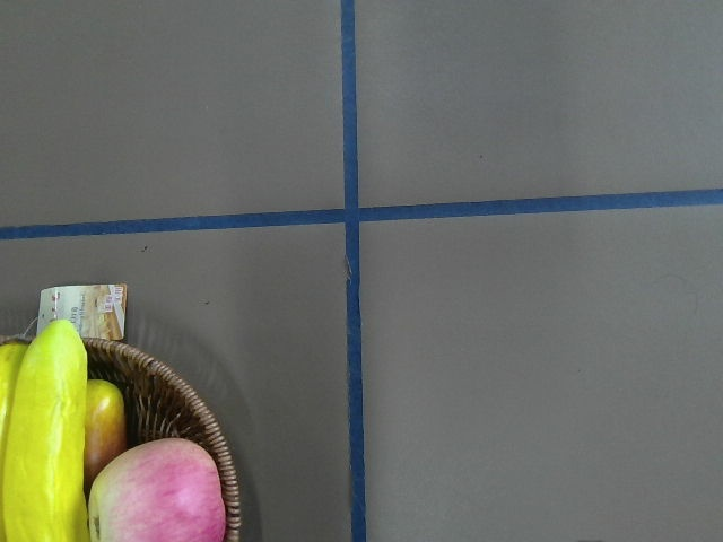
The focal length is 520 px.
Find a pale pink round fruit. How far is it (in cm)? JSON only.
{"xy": [156, 494], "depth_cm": 29.6}
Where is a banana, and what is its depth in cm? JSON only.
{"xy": [43, 499], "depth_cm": 29.1}
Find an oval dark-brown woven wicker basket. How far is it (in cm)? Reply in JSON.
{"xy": [164, 407], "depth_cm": 37.2}
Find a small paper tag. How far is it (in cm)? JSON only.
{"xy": [94, 307], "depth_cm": 39.3}
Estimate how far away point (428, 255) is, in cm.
36.8
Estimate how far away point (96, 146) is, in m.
0.409
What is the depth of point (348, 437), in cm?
36.8
